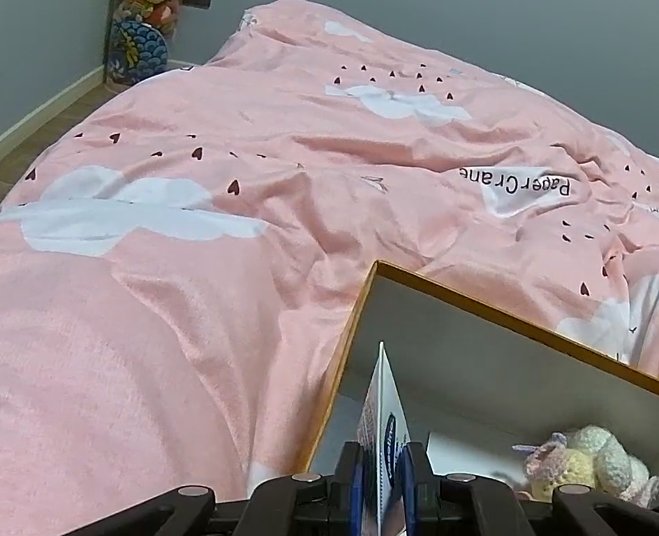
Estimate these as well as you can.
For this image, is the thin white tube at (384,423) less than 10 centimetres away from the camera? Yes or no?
No

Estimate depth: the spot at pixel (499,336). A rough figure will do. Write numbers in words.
Thirty-two centimetres

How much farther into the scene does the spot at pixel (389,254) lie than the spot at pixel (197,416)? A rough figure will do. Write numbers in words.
Twenty-one centimetres

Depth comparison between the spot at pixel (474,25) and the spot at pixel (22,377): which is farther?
The spot at pixel (474,25)

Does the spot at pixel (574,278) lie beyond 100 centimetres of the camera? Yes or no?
No

